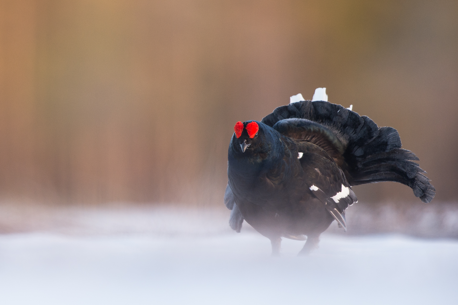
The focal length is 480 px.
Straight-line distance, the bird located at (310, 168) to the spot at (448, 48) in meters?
approx. 0.699 m
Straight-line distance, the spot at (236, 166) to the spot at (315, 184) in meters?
approx. 0.168 m
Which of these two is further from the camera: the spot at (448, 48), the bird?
the spot at (448, 48)
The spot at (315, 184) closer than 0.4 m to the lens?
no
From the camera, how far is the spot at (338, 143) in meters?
approx. 1.000 m
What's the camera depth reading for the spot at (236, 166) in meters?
approx. 0.831 m
